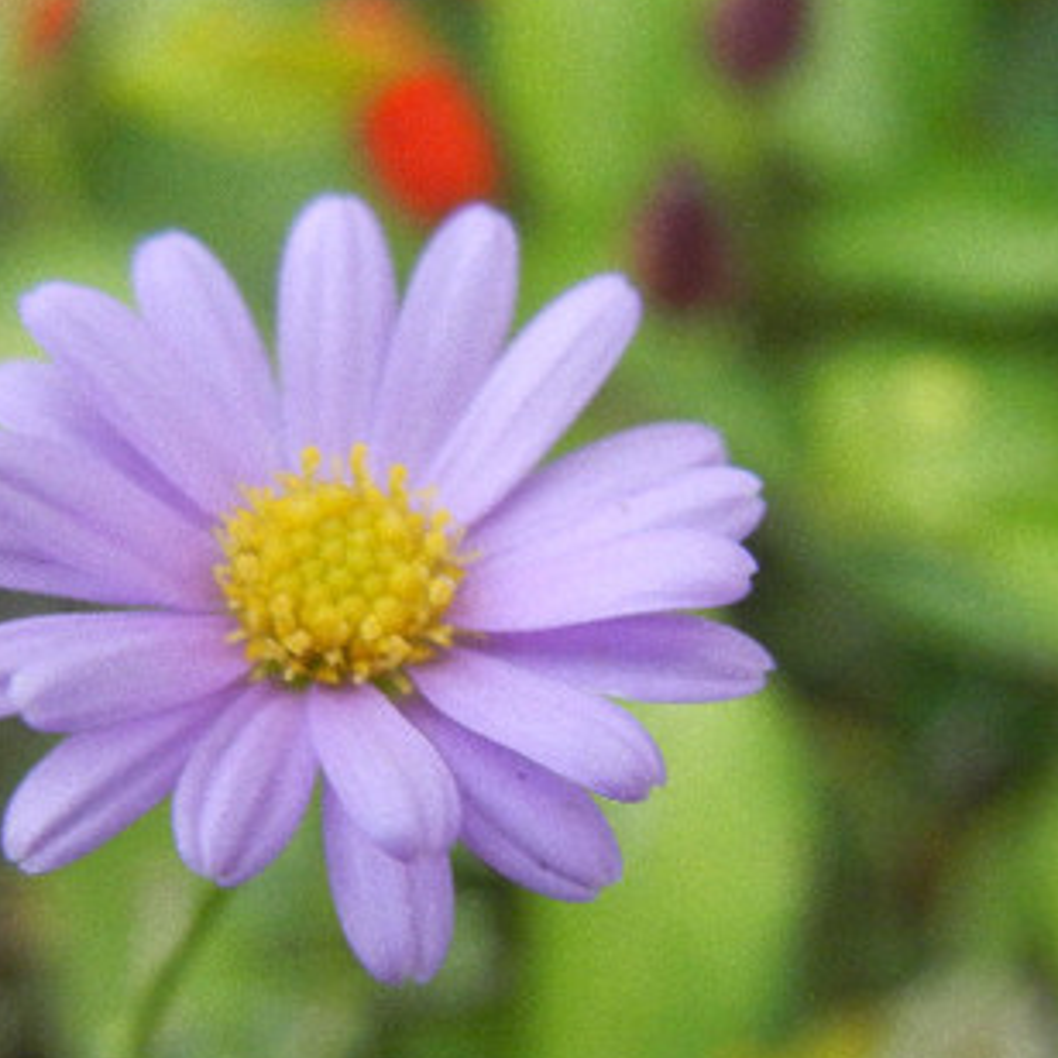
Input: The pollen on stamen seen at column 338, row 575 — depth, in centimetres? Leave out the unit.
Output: 10.7
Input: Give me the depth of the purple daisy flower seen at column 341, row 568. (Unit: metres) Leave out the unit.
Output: 0.107
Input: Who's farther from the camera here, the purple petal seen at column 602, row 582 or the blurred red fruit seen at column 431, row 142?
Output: blurred red fruit
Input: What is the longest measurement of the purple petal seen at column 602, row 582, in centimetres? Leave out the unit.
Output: 1.0
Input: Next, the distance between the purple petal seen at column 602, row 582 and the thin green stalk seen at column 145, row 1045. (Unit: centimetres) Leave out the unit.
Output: 2.6
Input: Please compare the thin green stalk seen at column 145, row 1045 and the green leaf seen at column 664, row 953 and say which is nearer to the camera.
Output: thin green stalk
